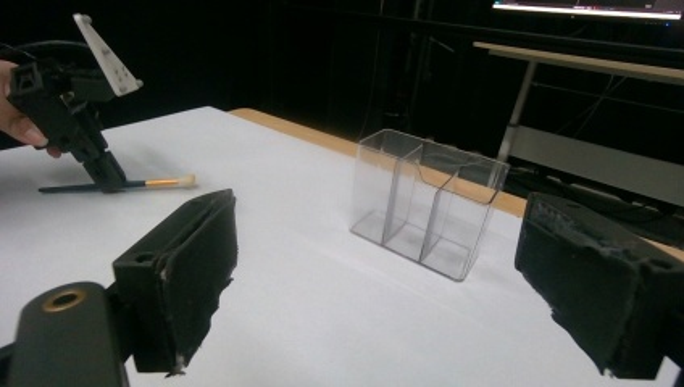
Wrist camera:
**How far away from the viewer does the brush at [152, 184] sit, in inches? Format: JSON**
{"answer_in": 16.3}

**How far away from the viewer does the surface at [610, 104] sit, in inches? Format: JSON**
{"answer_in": 60.8}

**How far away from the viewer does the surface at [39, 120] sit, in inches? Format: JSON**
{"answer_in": 12.8}

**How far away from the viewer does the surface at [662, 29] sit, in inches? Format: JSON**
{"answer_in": 51.0}

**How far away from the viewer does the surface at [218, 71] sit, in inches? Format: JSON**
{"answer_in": 57.0}

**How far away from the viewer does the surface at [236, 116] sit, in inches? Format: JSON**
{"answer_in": 26.1}

